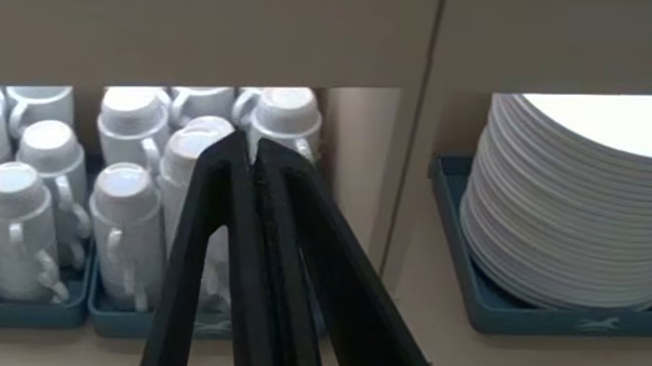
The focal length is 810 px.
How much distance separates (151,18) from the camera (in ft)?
1.70

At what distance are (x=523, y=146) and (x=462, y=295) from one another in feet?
0.67

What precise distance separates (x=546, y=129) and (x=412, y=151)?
25.1cm

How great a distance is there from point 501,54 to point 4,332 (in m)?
0.61

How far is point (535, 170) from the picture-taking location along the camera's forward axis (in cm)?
87.2

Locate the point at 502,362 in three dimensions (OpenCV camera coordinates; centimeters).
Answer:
(18.6, 19.5, 92.4)

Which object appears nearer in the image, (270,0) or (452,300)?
(270,0)

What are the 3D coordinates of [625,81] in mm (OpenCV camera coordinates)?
(197, -68, 595)

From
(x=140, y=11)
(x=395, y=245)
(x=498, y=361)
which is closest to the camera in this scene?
(x=140, y=11)

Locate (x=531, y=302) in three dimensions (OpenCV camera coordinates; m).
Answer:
(0.223, 0.134, 0.959)

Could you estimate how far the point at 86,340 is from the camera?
87.2cm

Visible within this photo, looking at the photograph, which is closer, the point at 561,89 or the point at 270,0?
the point at 270,0

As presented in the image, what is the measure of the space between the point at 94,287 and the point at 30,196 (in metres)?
0.13

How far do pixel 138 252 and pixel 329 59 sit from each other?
36.8 centimetres

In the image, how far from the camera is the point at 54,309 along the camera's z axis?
0.85m

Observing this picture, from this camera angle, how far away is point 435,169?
3.641 feet

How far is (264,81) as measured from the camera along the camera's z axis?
569 millimetres

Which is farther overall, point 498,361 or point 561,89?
point 498,361

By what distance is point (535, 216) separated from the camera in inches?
35.33

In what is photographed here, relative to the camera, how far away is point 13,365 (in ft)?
2.75

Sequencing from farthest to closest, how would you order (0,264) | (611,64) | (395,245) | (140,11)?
(0,264), (395,245), (611,64), (140,11)

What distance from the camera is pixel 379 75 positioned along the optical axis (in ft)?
1.90

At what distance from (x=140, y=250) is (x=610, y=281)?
1.617 ft
